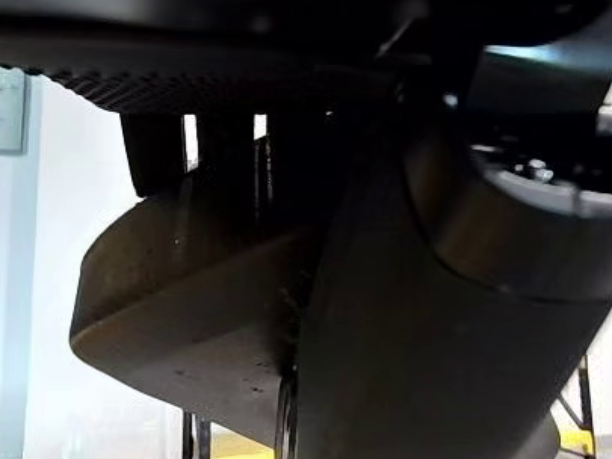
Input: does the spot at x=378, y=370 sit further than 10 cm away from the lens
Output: No.
